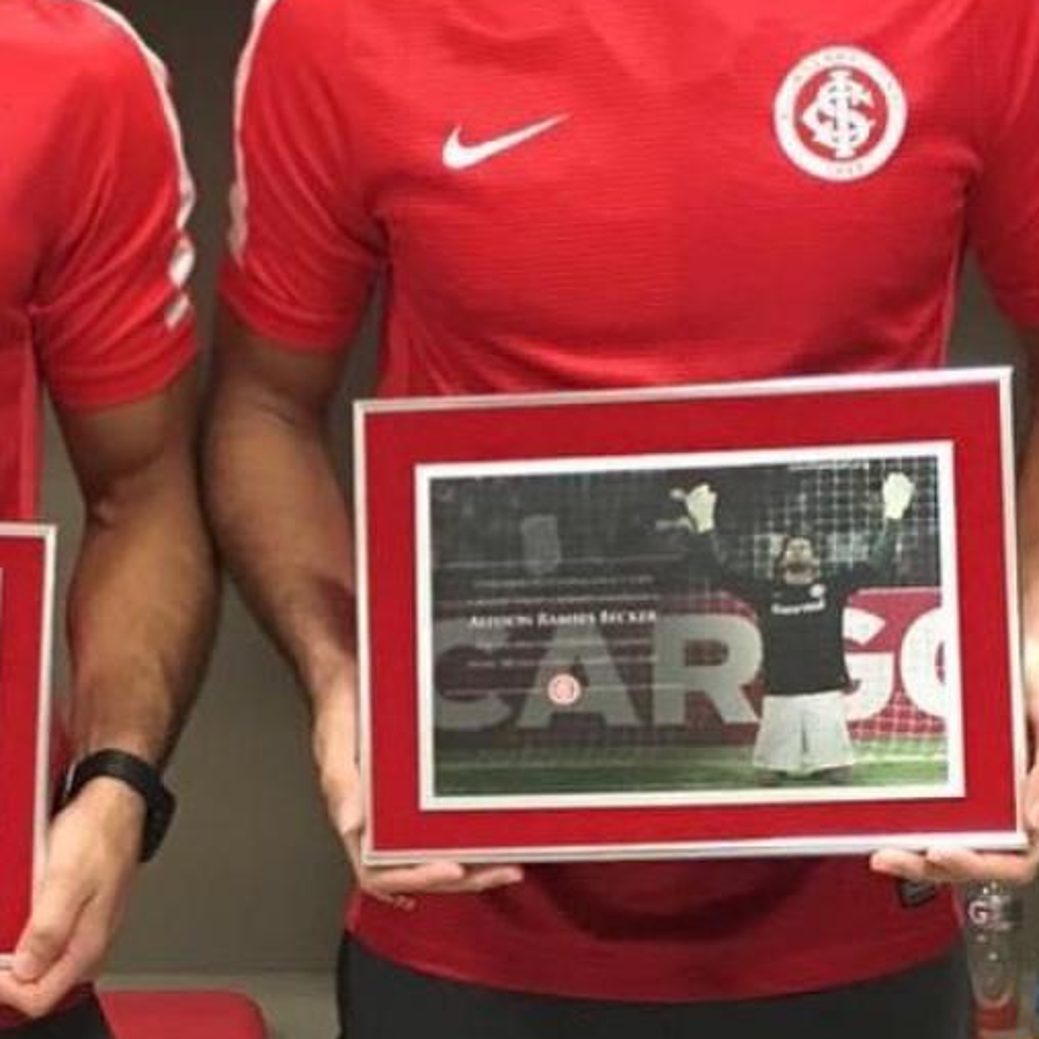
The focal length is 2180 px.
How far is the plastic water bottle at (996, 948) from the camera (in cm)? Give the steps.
Edges: (993, 883), (992, 1032)
Actual size: about 15.4 cm
Apparent size = sqrt((993 - 992)^2 + (1032 - 883)^2) = 149 px
Distance from the camera = focal length * actual size / apparent size = 2180 * 15.4 / 149 = 225.3 cm
